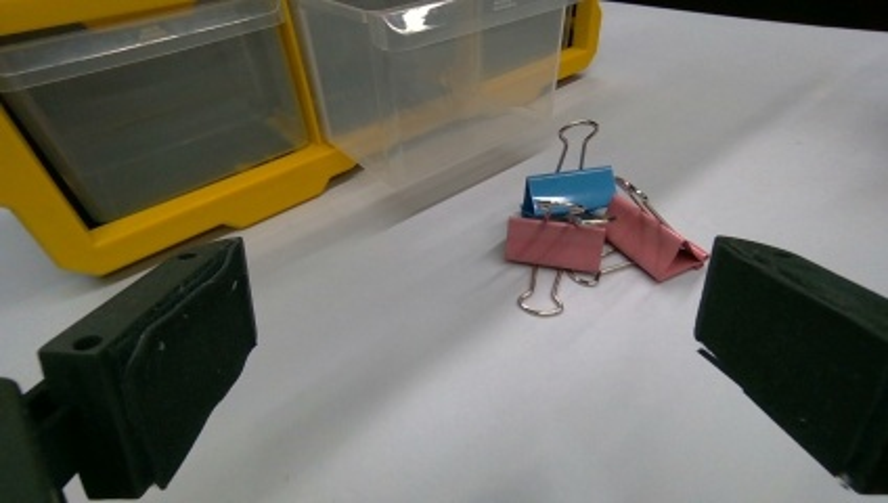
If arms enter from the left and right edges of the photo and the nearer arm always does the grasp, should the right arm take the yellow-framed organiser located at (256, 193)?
no

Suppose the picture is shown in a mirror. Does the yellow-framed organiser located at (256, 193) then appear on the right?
yes

